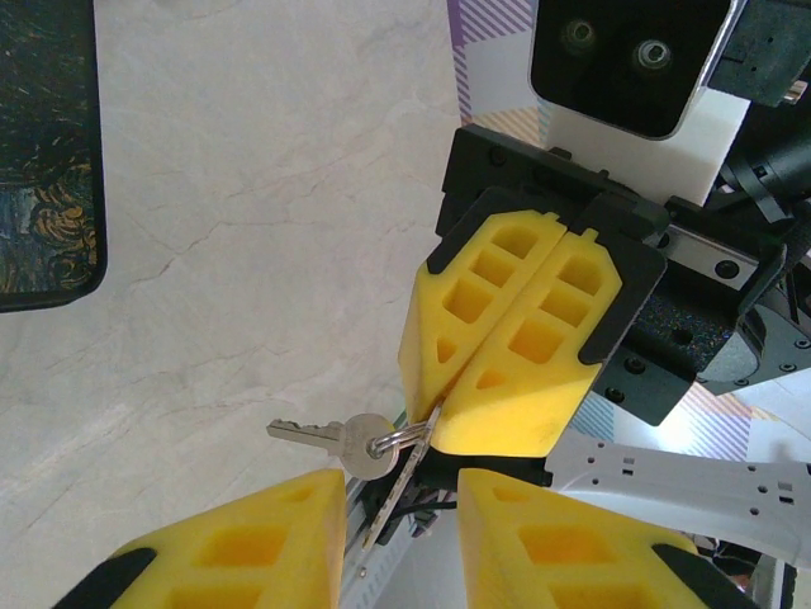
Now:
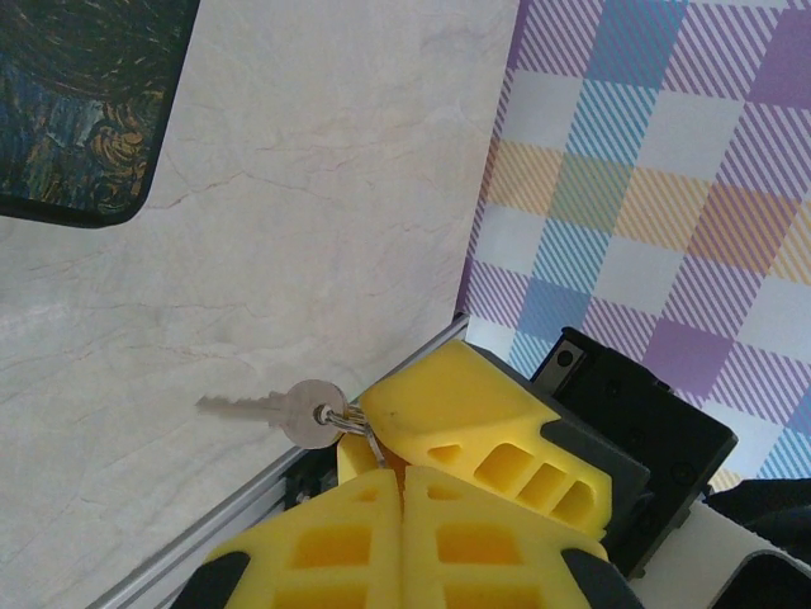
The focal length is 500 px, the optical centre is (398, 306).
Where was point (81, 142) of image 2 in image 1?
[25, 230]
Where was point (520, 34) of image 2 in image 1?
[456, 9]
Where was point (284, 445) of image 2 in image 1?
[346, 474]
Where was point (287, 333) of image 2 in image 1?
[315, 361]
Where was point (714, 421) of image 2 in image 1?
moved
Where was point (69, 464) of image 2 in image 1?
hidden
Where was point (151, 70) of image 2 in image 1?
[70, 146]
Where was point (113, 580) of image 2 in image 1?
out of view
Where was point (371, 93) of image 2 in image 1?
[322, 111]
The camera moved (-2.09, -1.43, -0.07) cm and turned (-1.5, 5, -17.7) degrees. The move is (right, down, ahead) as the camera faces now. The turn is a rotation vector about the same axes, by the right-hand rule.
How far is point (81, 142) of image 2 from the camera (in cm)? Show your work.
Match in image 1: (25, 230)
Lens distortion: small
Without the rotation = (25, 230) rotated by (1.5, -5, 17.7) degrees = (-3, 85)
Disparity in x = -3 - 81 = -84 px
Pixels from centre = -3 - 398 = -401 px
Depth = (focal length × move right - pixels from centre × move ahead) / disparity = (500 × (-2.09) - (-401) × (-0.07)) / (-84) = (-1045 - 28.07) / (-84) = -1073.07 / (-84) = 12.8 cm
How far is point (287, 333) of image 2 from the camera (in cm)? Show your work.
Match in image 1: (315, 361)
Lens distortion: small
Without the rotation = (315, 361) rotated by (1.5, -5, 17.7) degrees = (259, 314)
Disparity in x = 259 - 287 = -28 px
Pixels from centre = 259 - 398 = -139 px
Depth = (focal length × move right - pixels from centre × move ahead) / disparity = (500 × (-2.09) - (-139) × (-0.07)) / (-28) = (-1045 - 9.73) / (-28) = -1054.73 / (-28) = 37.7 cm
